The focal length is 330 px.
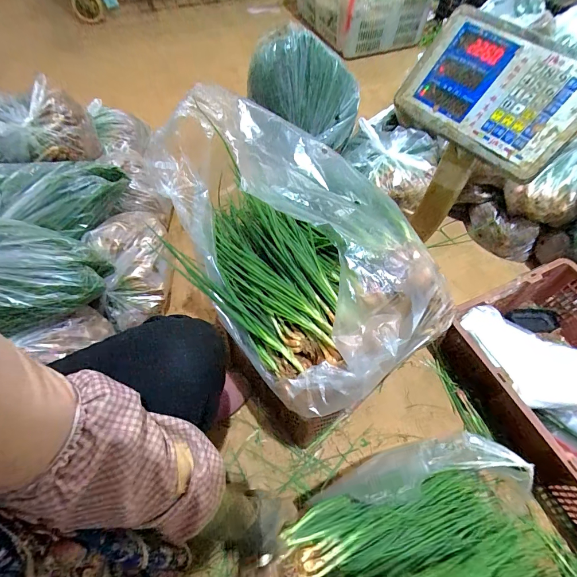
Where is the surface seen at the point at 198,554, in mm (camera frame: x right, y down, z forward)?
(-163, 480, 600)

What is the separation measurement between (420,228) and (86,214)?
733 mm

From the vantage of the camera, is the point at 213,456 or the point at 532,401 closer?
the point at 213,456

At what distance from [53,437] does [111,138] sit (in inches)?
41.00

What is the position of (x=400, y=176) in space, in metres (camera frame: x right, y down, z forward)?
(0.286, -0.286, 0.849)

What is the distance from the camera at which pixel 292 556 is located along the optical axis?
451 mm

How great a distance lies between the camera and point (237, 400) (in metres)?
0.726

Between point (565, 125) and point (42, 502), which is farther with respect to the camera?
point (565, 125)

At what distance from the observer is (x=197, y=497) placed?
1.081ft

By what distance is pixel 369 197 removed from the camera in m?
0.479

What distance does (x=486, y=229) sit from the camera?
2.997 feet

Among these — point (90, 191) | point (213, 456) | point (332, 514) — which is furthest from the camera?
point (90, 191)

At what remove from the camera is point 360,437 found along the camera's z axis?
69.5 cm

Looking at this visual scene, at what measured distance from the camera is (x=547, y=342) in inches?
29.72

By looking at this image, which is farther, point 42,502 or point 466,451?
point 466,451

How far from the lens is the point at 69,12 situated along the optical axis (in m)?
1.910

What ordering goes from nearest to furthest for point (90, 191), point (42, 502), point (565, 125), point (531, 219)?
1. point (42, 502)
2. point (565, 125)
3. point (90, 191)
4. point (531, 219)

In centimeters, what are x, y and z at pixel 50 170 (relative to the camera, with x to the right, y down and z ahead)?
(-54.7, -27.2, 76.5)

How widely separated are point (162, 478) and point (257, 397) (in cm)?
42.2

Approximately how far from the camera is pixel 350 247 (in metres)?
0.357

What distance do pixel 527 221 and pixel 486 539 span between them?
2.335 ft

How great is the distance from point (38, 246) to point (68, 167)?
0.770ft

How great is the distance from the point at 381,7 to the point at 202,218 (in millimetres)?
1430
